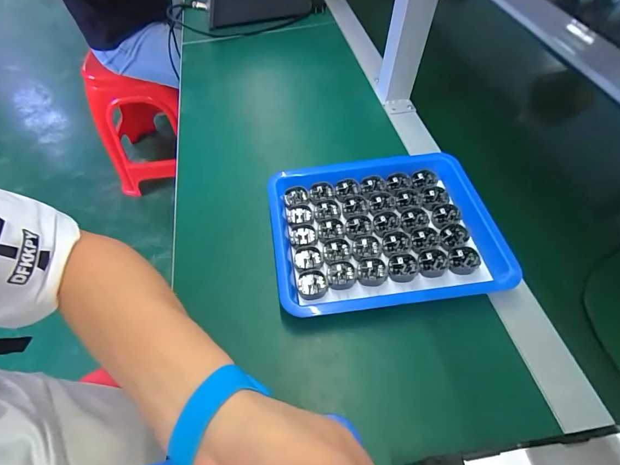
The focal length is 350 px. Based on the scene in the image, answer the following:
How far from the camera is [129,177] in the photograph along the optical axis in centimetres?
133.0

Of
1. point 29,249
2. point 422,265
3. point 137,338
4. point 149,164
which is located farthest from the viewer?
point 149,164

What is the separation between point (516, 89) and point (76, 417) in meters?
1.899

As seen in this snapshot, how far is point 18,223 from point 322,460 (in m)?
0.269

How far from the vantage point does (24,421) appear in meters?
0.326

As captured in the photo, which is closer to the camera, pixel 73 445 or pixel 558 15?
pixel 73 445

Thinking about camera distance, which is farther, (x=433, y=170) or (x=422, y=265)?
(x=433, y=170)

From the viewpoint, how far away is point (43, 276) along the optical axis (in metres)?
0.265

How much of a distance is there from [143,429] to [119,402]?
53mm

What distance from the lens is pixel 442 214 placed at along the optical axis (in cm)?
37.9

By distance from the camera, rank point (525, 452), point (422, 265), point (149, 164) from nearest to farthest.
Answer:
1. point (525, 452)
2. point (422, 265)
3. point (149, 164)

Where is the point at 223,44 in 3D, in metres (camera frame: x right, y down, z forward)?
(-0.163, -0.357, 0.633)

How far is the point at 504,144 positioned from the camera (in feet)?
5.799

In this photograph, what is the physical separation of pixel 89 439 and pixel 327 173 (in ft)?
1.215

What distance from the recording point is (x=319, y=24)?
65.1 cm

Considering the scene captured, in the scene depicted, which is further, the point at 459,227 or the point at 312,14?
the point at 312,14

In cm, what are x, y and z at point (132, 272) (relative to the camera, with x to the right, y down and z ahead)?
(-14.8, 3.3, 28.6)

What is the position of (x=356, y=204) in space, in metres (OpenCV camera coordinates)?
(0.050, -0.032, 0.383)

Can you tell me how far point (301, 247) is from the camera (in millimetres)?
354

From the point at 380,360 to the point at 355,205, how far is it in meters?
0.157

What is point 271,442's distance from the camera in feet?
0.575

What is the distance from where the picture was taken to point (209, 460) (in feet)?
0.604

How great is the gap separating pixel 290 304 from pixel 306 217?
10.6cm
